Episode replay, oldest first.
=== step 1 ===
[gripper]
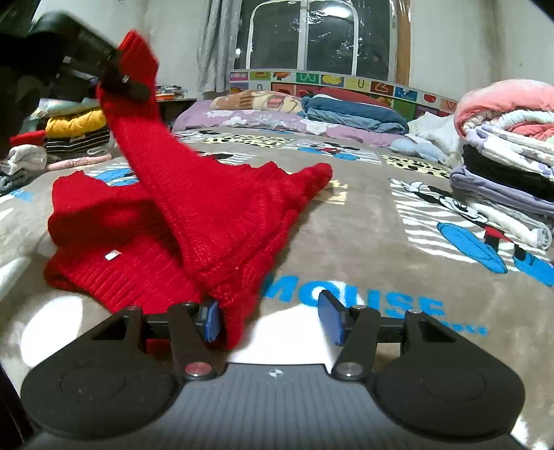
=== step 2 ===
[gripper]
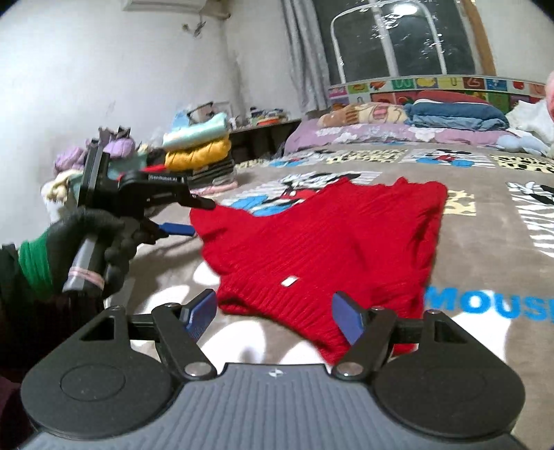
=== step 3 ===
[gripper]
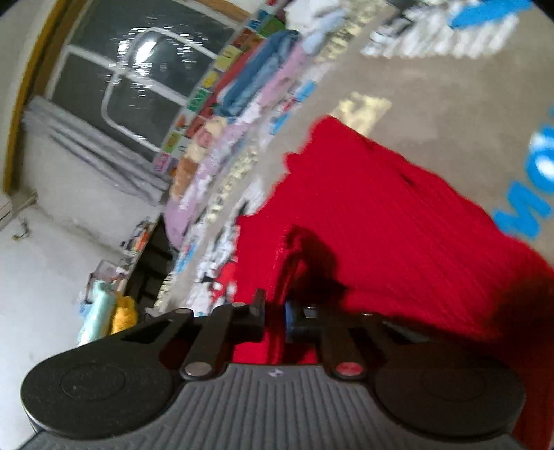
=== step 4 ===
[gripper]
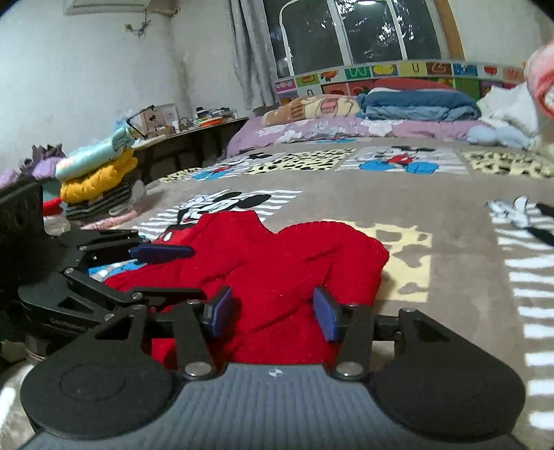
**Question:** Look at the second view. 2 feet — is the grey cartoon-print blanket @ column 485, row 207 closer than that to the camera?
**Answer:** yes

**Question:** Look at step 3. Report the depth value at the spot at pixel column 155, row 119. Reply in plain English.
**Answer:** The spot at pixel column 155, row 119 lies at roughly 5.1 feet from the camera.

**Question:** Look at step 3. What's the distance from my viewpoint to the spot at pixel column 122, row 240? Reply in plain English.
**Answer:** The spot at pixel column 122, row 240 appears at a camera distance of 6.7 feet.

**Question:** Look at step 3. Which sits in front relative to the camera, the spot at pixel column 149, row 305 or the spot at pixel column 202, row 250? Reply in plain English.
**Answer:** Of the spot at pixel column 149, row 305 and the spot at pixel column 202, row 250, the lower depth value goes to the spot at pixel column 202, row 250.

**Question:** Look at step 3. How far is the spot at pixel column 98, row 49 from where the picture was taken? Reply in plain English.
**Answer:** The camera is separated from the spot at pixel column 98, row 49 by 3.9 feet.

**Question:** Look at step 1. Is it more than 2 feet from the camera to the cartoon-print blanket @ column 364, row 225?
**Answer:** no

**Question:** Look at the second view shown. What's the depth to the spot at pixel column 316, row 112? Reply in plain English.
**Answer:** Along the camera's viewing axis, the spot at pixel column 316, row 112 is 6.2 feet out.

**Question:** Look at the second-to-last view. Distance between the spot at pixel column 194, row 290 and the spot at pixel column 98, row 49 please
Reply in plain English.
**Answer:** As the crow flies, the spot at pixel column 194, row 290 to the spot at pixel column 98, row 49 is 6.5 feet.

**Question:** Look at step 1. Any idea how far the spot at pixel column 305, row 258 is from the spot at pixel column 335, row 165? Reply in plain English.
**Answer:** Measured point to point, the spot at pixel column 305, row 258 and the spot at pixel column 335, row 165 are 1.4 feet apart.

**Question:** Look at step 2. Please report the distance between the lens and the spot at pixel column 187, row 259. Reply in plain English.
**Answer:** The spot at pixel column 187, row 259 sits 1.1 feet from the camera.

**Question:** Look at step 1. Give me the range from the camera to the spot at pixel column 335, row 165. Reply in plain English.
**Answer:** Relative to the camera, the spot at pixel column 335, row 165 sits at a depth of 1.9 feet.

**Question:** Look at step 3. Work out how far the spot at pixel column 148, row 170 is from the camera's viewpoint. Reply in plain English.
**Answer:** The distance between the lens and the spot at pixel column 148, row 170 is 5.6 feet.

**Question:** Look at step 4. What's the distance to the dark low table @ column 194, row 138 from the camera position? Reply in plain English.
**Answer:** In camera coordinates, the dark low table @ column 194, row 138 has a depth of 7.0 feet.

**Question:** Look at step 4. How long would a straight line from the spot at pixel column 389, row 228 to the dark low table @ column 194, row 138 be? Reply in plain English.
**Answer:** A string stretched from the spot at pixel column 389, row 228 to the dark low table @ column 194, row 138 would measure 7.3 feet.

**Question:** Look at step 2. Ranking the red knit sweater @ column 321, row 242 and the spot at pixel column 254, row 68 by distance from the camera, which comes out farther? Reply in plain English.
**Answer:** Comparing the spot at pixel column 254, row 68 and the red knit sweater @ column 321, row 242, the more distant object is the spot at pixel column 254, row 68.

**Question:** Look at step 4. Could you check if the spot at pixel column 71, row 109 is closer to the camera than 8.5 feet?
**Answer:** yes

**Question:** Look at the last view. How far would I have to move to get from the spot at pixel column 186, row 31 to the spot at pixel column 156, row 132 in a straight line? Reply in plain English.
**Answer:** distance from the spot at pixel column 186, row 31 to the spot at pixel column 156, row 132 is roughly 3.5 feet

